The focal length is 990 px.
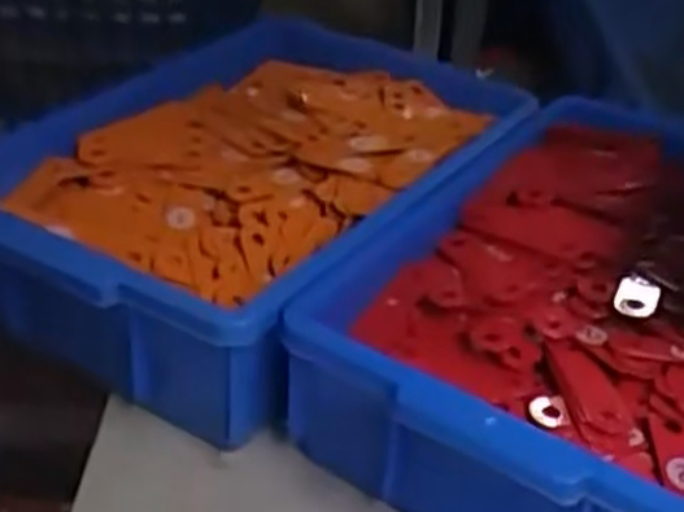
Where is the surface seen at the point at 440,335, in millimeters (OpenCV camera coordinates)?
(54, 43, 535)

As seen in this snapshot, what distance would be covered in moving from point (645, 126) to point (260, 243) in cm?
32.3

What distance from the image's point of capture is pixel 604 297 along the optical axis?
0.54 meters

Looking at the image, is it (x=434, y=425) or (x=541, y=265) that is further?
(x=541, y=265)

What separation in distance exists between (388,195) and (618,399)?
18.3 cm

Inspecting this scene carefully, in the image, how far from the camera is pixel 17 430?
1037mm

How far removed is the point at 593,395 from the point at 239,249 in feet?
0.71

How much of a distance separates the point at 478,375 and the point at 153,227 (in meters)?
0.22

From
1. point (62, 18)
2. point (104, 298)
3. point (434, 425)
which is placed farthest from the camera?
point (62, 18)

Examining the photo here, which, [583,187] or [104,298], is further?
[583,187]

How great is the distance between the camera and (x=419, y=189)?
597 mm

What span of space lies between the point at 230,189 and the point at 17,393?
0.58 m

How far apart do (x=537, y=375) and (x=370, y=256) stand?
0.11 m

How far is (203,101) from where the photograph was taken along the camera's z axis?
2.238ft

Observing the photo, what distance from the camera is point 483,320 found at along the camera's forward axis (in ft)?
1.76

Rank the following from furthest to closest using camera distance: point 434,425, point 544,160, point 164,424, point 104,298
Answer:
point 544,160 → point 164,424 → point 104,298 → point 434,425

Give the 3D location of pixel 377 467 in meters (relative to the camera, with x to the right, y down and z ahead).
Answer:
(0.018, 0.106, 0.498)

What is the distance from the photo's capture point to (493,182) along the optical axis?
2.009 ft

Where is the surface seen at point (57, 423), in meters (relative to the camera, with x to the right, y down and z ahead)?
(-0.297, 0.175, 1.037)

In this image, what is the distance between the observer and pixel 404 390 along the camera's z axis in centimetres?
44.5

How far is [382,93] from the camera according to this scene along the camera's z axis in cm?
73.0

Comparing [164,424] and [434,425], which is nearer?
[434,425]

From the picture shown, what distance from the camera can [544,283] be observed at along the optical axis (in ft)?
1.80
